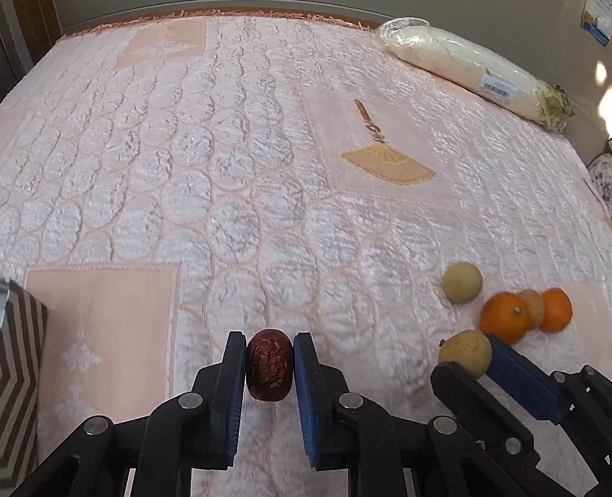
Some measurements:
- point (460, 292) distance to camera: 160 mm.
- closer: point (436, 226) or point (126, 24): Point (436, 226).
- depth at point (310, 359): 99 mm.
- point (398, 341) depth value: 153 mm.
